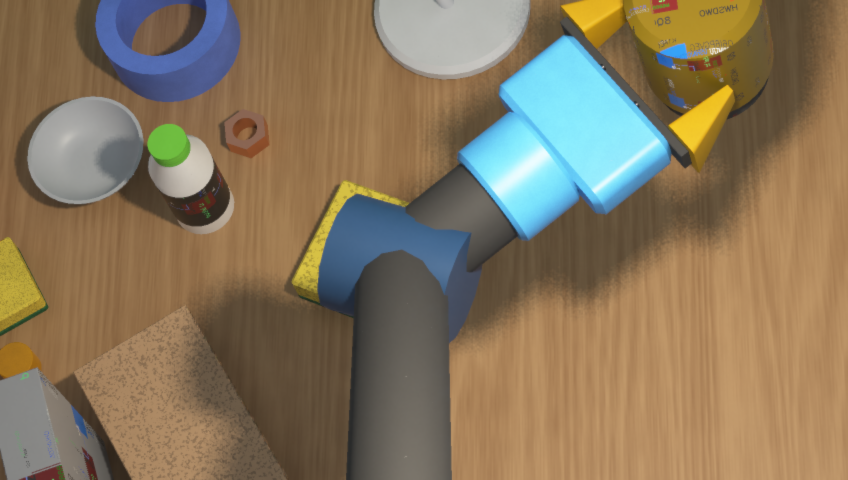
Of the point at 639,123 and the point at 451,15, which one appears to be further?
the point at 451,15

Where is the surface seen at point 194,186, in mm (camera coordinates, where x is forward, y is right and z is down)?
(1622, -175, -41)

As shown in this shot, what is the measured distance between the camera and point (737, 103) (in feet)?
4.44

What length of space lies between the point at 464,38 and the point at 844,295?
14.44 inches

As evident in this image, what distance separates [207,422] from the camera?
158.2cm

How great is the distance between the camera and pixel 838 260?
5.262 ft

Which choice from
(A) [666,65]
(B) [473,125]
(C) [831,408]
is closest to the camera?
(A) [666,65]

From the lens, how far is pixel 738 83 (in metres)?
1.33

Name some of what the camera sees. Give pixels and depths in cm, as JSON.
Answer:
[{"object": "bowl", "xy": [85, 150], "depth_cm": 173.6}]

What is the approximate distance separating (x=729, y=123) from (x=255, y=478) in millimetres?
461

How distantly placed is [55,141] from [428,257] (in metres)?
0.54

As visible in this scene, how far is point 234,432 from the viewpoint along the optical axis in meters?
1.57

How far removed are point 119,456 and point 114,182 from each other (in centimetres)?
24.9

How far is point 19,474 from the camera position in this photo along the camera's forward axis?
1.45 m

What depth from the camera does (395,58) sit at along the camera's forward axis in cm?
172.1

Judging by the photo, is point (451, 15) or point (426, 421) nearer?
point (426, 421)

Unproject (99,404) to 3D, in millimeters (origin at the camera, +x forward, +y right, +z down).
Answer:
(1601, -244, 124)

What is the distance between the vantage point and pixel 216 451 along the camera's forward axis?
1.57 m
